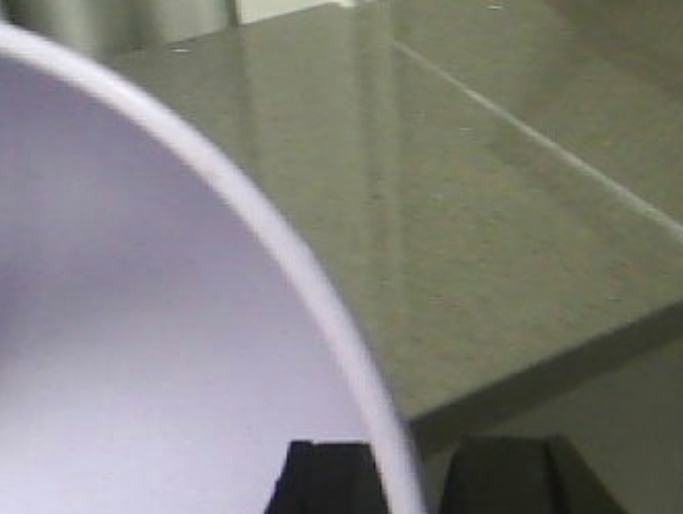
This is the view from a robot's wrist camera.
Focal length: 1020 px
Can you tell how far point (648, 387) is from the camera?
702 millimetres.
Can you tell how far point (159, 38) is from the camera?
1131 millimetres.
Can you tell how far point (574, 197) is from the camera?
800 millimetres.
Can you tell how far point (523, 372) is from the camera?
641 millimetres.
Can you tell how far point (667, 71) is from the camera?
921 millimetres.
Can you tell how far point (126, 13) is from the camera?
1105 millimetres.
